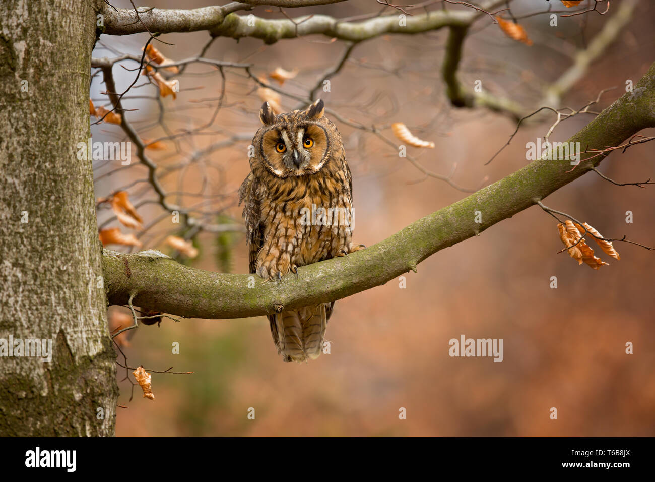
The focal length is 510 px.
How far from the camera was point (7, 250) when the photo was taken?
62.7 inches

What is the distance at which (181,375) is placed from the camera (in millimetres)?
6371

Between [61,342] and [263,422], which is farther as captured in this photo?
[263,422]

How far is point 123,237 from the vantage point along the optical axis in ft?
10.1

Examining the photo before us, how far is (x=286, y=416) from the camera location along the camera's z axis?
735 centimetres

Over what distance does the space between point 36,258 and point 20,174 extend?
10.6 inches

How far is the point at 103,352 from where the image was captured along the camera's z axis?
66.5 inches

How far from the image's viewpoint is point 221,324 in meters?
6.81

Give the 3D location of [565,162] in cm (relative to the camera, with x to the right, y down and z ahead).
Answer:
(90, -30, 194)

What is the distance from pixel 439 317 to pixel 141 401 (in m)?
4.53

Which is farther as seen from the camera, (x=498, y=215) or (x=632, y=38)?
(x=632, y=38)

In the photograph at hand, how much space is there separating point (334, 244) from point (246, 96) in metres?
1.27

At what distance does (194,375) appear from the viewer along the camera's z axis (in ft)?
20.6

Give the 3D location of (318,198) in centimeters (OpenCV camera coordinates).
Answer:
(-5, -23, 275)

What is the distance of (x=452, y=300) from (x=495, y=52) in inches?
157

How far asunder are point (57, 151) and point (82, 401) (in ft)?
2.63

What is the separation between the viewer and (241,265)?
25.3 ft

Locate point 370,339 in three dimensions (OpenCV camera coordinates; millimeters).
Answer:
(657, 1520, 7910)

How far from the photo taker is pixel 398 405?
25.7 feet

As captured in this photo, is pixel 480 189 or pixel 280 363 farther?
pixel 280 363

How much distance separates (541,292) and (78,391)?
24.1ft

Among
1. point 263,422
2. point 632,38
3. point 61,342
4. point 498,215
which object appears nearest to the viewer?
point 61,342

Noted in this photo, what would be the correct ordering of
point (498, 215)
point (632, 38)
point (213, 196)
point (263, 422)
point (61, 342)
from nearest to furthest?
point (61, 342), point (498, 215), point (213, 196), point (632, 38), point (263, 422)
